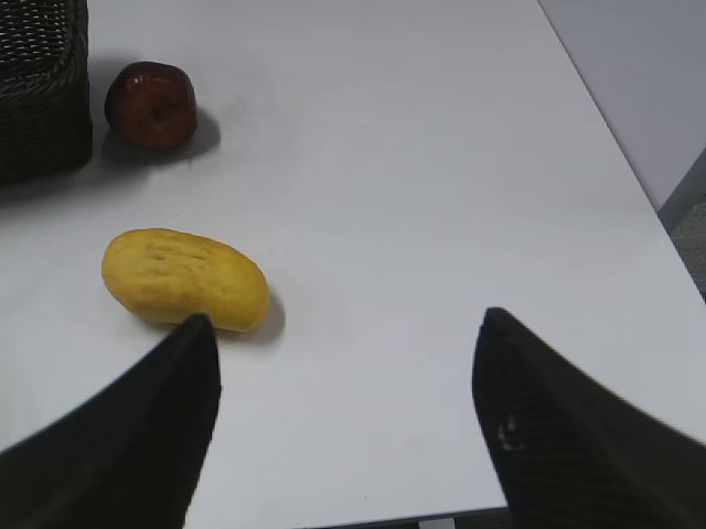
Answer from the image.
[request] sideways move needed to align with the red apple?
(1) 14.8 centimetres to the right
(2) 14.8 centimetres to the left
[reply] 2
[request] If the gripper moves 70 centimetres in the direction it points, is it still short of the red apple, or not?
(1) Yes
(2) No
[reply] 2
[request] From the wrist camera view, is the basket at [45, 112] on the gripper's left side?
(1) Yes
(2) No
[reply] 1
[request] How much more must the gripper move forward for its fingers to be level with the basket?
(1) 55.0 centimetres
(2) 29.6 centimetres
[reply] 2
